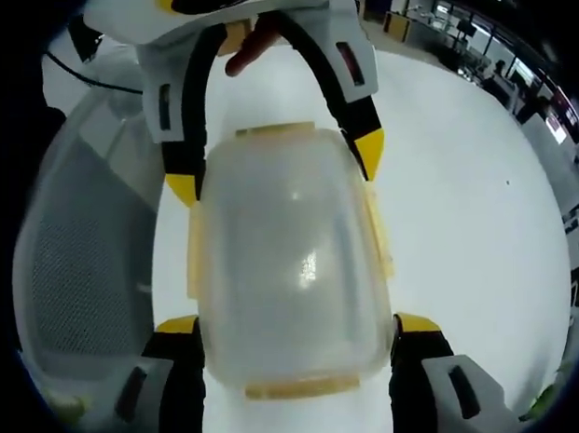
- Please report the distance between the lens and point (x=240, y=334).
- 12.9 cm
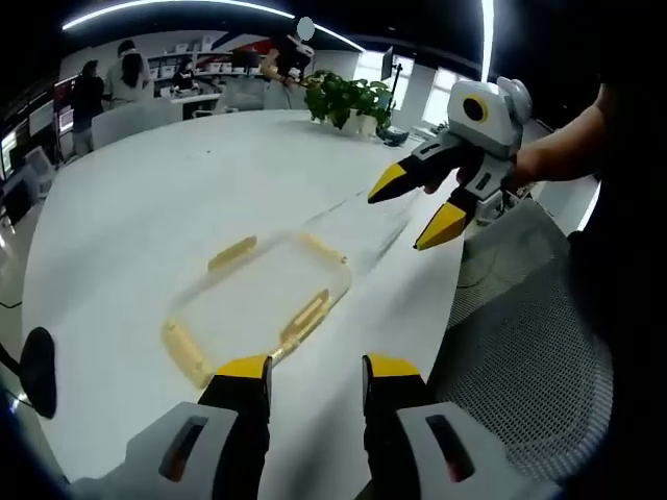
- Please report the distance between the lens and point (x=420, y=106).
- 453.4 cm
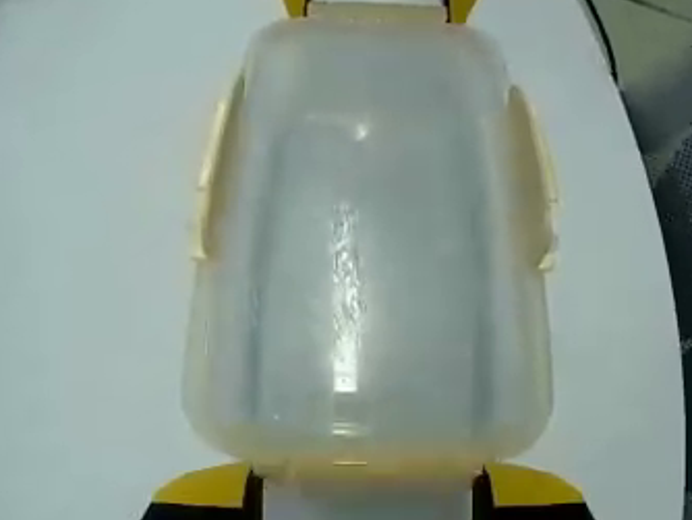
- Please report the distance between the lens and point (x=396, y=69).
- 20.2 cm
